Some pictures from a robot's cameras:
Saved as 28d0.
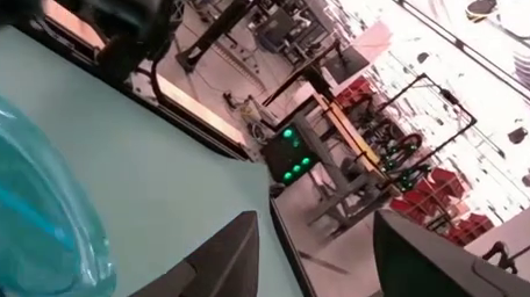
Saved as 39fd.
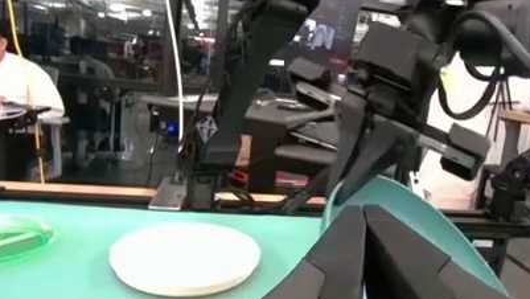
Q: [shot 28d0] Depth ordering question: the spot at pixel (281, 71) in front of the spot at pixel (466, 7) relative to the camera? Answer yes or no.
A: No.
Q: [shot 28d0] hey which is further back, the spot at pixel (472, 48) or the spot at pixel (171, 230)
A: spot at pixel (472, 48)
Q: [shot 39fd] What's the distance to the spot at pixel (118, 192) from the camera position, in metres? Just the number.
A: 0.8
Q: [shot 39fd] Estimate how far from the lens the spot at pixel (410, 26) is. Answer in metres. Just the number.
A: 0.4
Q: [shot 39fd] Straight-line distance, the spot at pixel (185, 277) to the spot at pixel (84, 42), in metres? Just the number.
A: 3.2
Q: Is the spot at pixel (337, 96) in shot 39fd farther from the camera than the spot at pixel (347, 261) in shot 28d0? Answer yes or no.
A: No.
